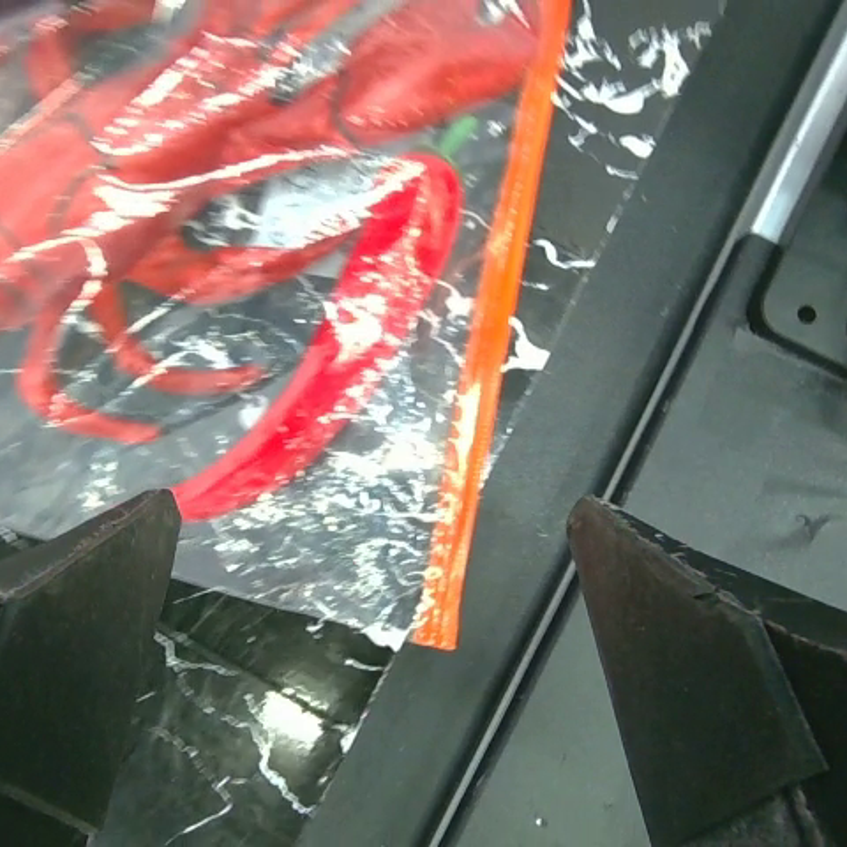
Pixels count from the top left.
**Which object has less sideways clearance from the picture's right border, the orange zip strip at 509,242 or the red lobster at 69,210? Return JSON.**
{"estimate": "the orange zip strip"}

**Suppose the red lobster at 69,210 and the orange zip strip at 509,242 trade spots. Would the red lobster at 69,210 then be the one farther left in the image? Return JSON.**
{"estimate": "no"}

